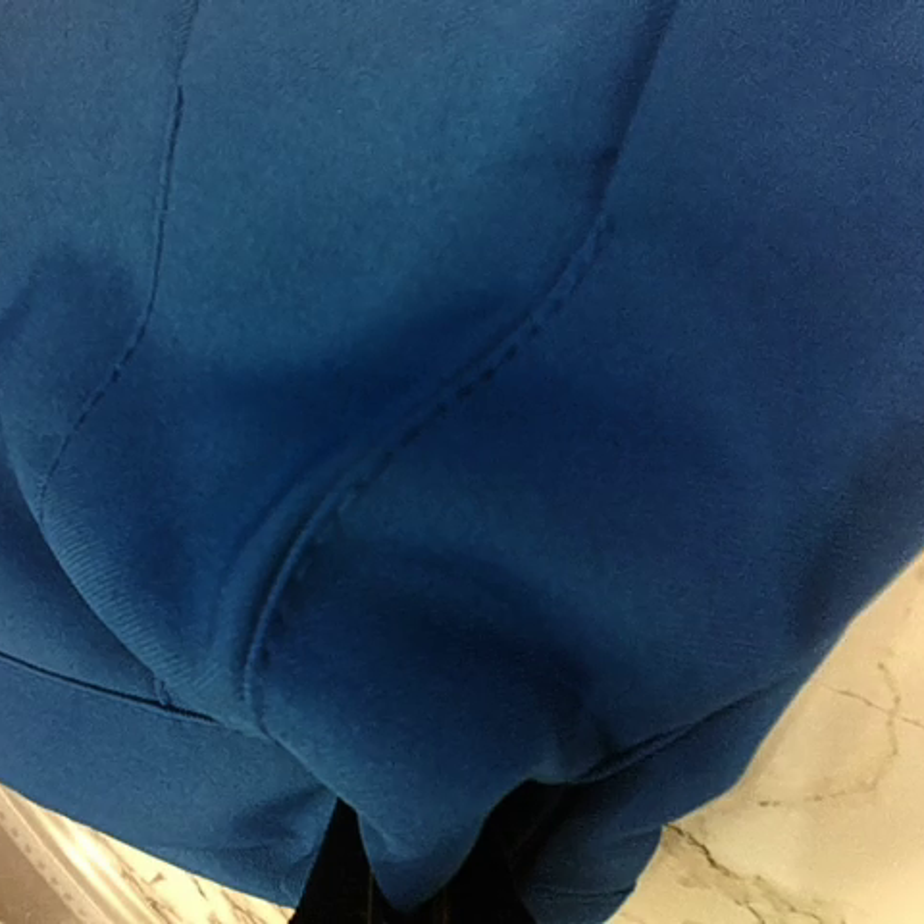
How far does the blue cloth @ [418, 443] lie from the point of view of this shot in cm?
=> 7.0 cm.
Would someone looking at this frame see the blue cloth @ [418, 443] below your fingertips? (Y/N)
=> N.
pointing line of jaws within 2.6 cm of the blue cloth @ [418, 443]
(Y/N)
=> N.
